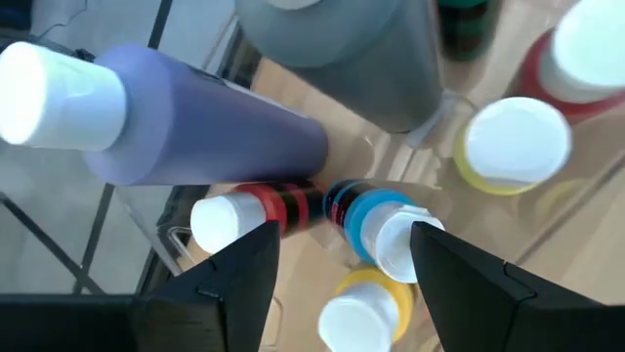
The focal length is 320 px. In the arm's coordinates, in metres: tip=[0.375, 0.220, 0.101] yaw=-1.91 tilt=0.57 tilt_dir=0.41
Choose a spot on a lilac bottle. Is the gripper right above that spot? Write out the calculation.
Lilac bottle: pixel (195, 116)
Spot straight below the gripper: (362, 228)
Error right in the image ≈ -0.045 m
Error up in the image ≈ 0.039 m
Image right, in the arm's axes = (cos(yaw), sin(yaw)) = (cos(-1.91), sin(-1.91)) = (-0.333, -0.943)
Image up, in the arm's axes = (-sin(yaw), cos(yaw)) = (0.943, -0.333)
Move = error right · image right + error up · image up = -0.045 · (-0.333, -0.943) + 0.039 · (0.943, -0.333) = (0.052, 0.029) m
New position = tip + move = (0.375, 0.220) + (0.052, 0.029) = (0.427, 0.249) m
Distance to move = √(0.052² + 0.029²) = 0.060 m
Lined up (within 0.02 m)? 0.060 ≥ 0.02, so no
